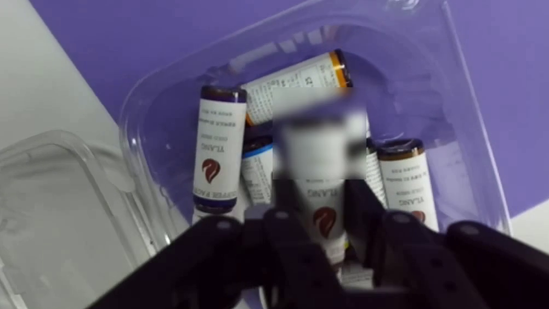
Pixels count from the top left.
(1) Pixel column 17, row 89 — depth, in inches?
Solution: Roughly 10.1 in from the viewpoint.
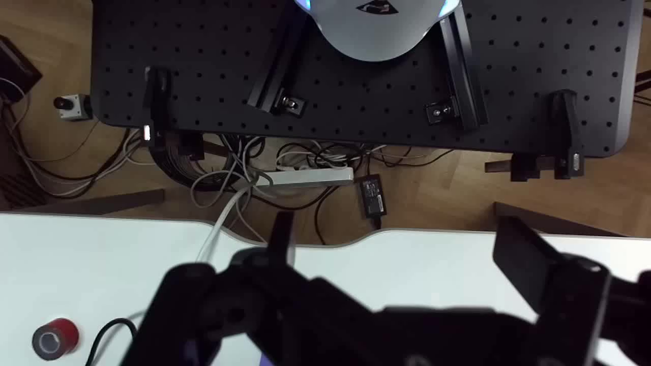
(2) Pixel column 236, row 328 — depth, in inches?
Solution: Roughly 4.5 in from the viewpoint.
